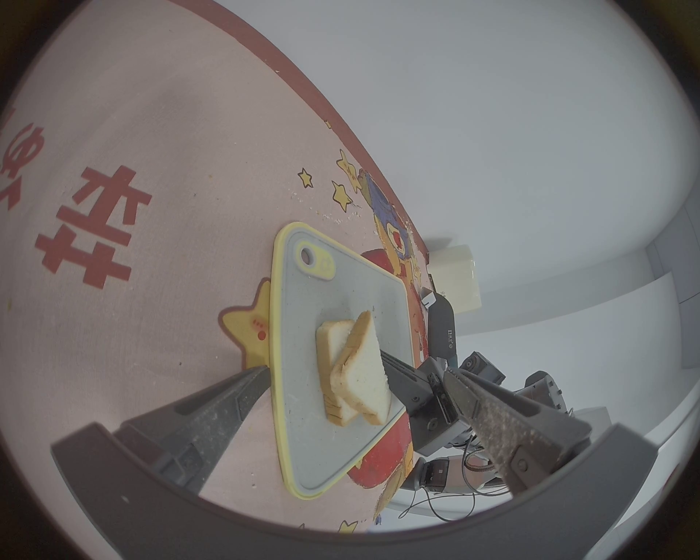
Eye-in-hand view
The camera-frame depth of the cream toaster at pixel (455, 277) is 58.8 cm.
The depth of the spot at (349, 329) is 14.7 cm.
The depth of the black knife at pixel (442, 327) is 41.8 cm.
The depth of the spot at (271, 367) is 9.8 cm.
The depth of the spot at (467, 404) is 6.9 cm.
